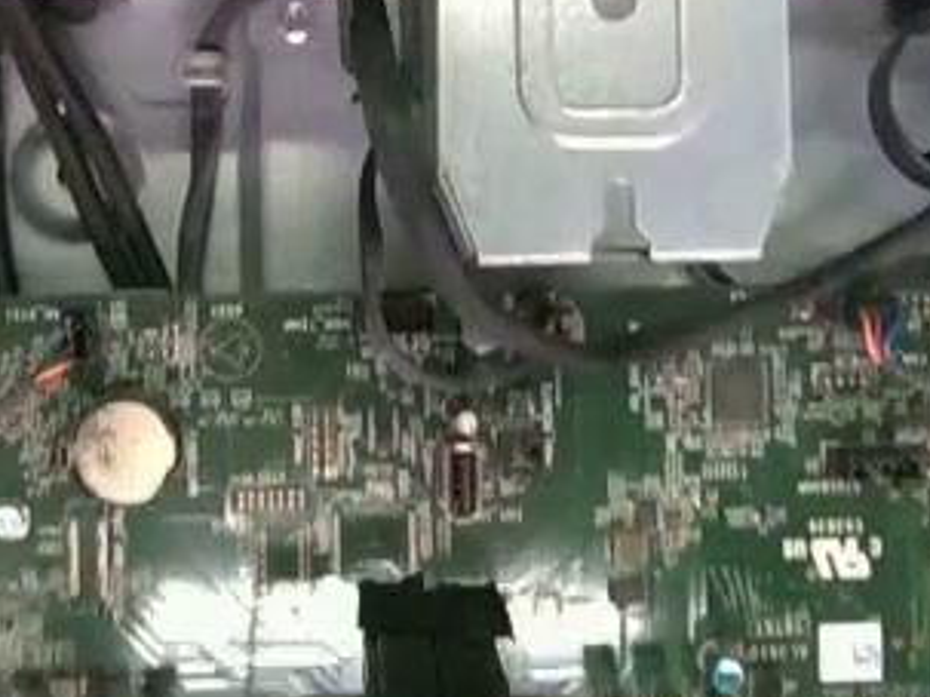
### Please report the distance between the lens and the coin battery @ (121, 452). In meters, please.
about 0.237 m

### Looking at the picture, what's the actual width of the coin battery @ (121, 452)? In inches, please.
about 0.8 in

